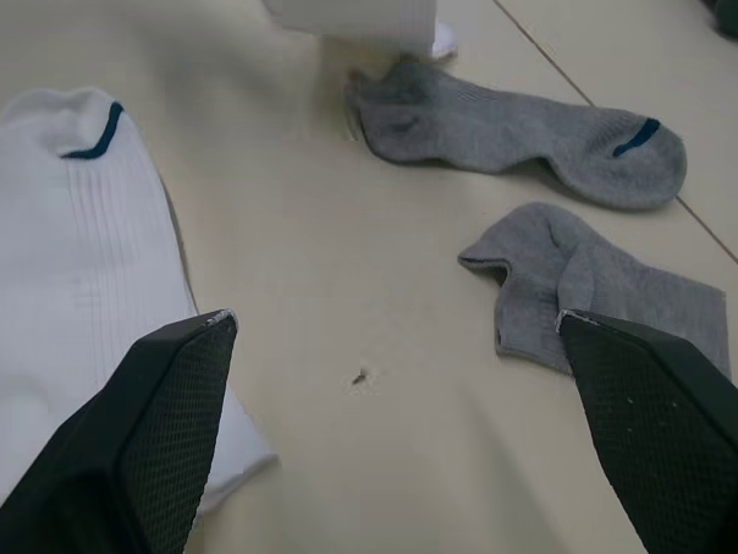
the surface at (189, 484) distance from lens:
7.5 centimetres.
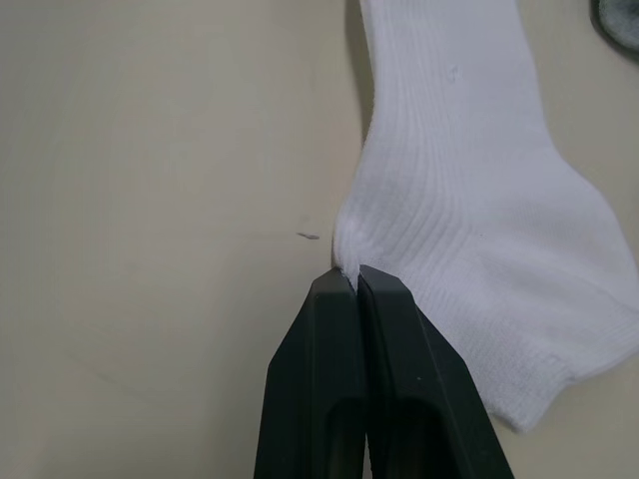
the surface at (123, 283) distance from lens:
9.2 centimetres.
